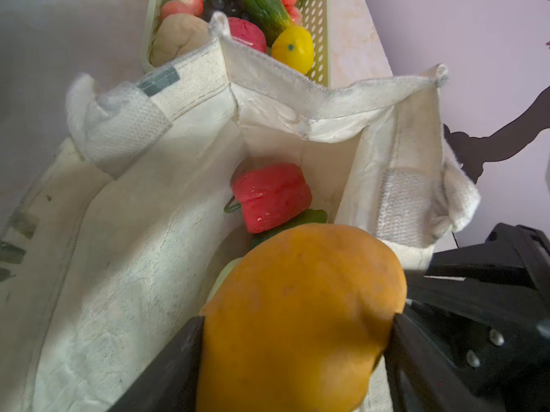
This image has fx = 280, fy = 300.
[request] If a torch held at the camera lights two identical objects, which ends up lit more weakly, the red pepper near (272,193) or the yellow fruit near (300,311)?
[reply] The red pepper.
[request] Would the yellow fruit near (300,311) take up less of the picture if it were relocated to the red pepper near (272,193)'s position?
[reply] Yes.
